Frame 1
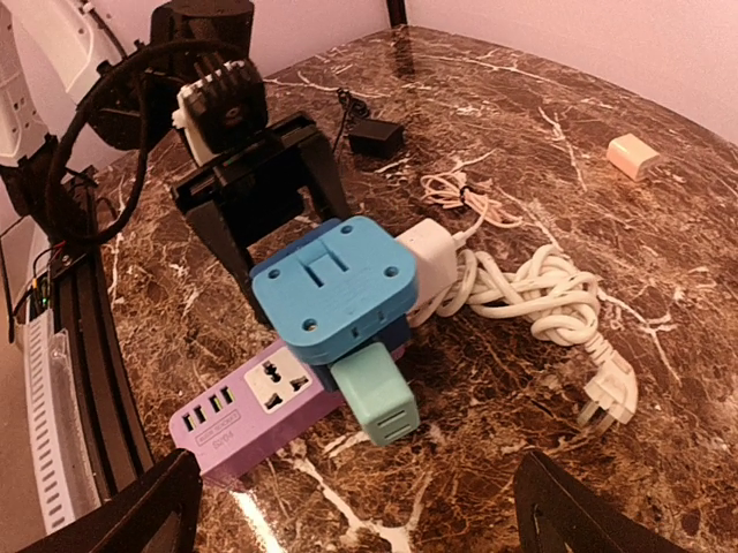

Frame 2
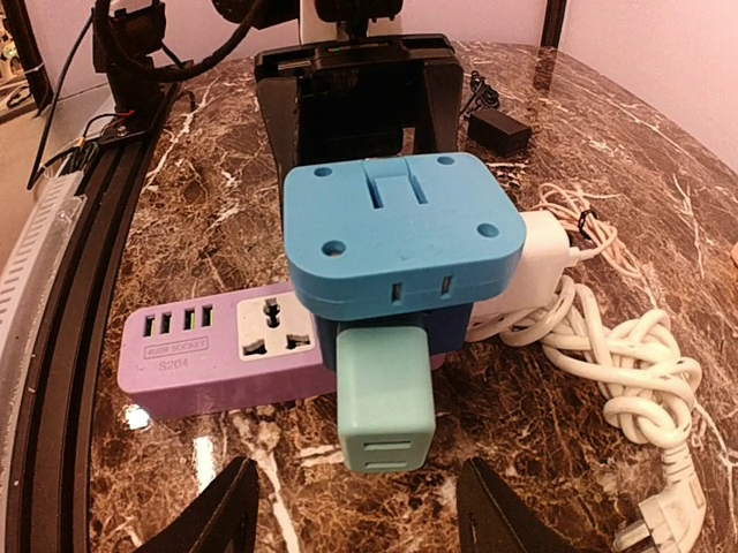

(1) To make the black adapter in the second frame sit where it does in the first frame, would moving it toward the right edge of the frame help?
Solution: no
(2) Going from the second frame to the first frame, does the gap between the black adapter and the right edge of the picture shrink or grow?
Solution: grow
